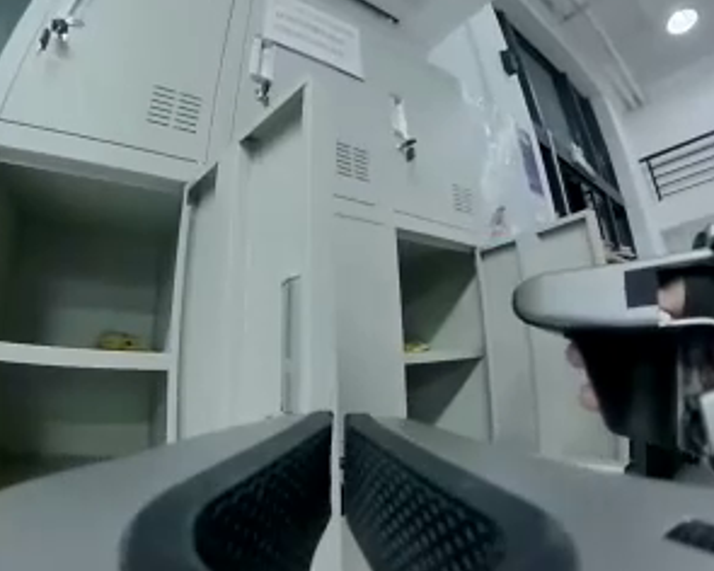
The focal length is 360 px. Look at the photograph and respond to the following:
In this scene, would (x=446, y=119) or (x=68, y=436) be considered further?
(x=446, y=119)

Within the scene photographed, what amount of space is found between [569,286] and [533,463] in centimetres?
11.9

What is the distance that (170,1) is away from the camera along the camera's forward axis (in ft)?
1.36

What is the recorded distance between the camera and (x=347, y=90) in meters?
0.60

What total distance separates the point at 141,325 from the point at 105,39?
0.53 metres

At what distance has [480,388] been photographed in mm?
758

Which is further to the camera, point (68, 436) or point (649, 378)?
point (68, 436)

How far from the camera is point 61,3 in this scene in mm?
315

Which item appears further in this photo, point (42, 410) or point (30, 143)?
point (42, 410)

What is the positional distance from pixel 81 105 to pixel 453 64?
196.3 centimetres

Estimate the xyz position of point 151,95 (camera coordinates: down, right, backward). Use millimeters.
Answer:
(-241, -266, -390)

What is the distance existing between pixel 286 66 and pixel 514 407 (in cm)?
75.5

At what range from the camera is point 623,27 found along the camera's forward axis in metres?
3.75

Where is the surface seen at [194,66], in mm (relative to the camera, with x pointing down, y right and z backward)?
(-307, -230, -431)

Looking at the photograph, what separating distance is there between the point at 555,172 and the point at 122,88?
341.3cm

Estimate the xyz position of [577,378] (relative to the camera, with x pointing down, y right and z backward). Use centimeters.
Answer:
(16.9, 38.1, -58.7)

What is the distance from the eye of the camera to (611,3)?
3408 millimetres

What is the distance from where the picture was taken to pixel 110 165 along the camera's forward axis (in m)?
0.35

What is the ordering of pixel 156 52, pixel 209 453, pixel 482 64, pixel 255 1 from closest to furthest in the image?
pixel 209 453
pixel 156 52
pixel 255 1
pixel 482 64

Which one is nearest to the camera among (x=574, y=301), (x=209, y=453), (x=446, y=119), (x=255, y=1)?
(x=209, y=453)

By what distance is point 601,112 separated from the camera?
15.587 ft

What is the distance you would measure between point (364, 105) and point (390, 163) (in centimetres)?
12.2

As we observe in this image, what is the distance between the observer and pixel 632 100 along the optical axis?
5.07m
